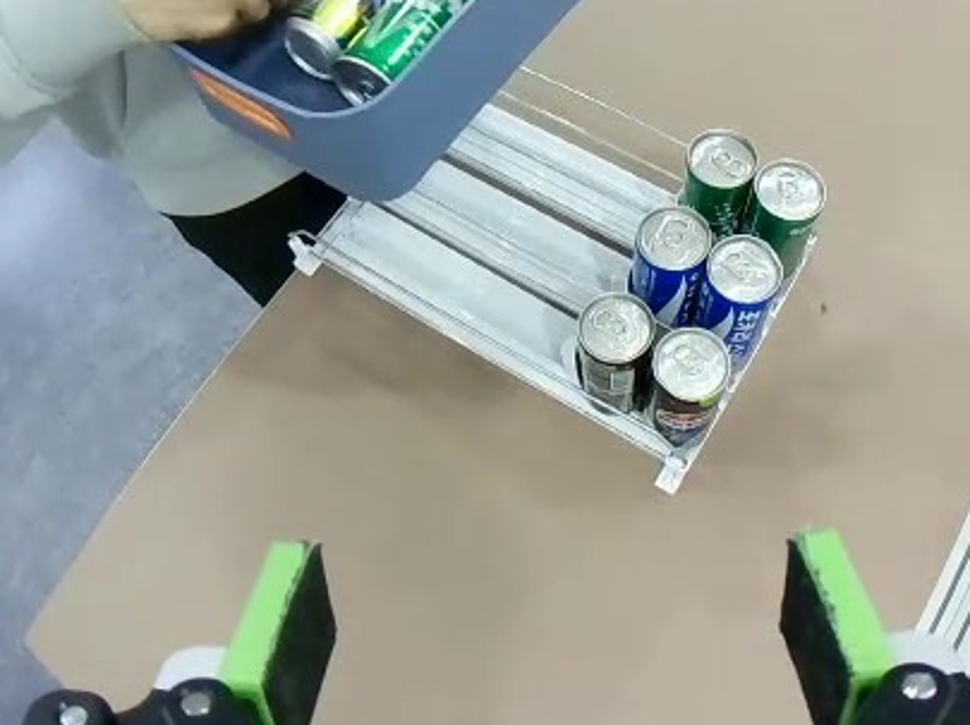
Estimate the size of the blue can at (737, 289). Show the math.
Actual size ≈ 7.2 cm
Opposite edges: (720, 335), (757, 239)
Size in pixels = √((757 − 720)² + (335 − 239)²) = 103 px
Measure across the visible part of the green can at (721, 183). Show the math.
Actual size ≈ 4.6 cm
Opposite edges: (686, 178), (750, 188)
Size in pixels = √((750 − 686)² + (188 − 178)²) = 65 px
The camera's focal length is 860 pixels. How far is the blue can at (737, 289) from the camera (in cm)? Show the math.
Depth = focal length × actual size / size in pixels = 860 × 7.2 / 103 = 60.1 cm
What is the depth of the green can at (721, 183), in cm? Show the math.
Depth = focal length × actual size / size in pixels = 860 × 4.6 / 65 = 60.9 cm
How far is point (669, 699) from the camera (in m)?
0.57
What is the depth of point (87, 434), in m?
1.61
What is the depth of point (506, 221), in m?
0.75
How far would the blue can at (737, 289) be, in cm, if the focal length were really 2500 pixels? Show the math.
Depth = focal length × actual size / size in pixels = 2500 × 7.2 / 103 = 174.8 cm
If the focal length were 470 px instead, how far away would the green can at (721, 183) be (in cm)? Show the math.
Depth = focal length × actual size / size in pixels = 470 × 4.6 / 65 = 33.3 cm
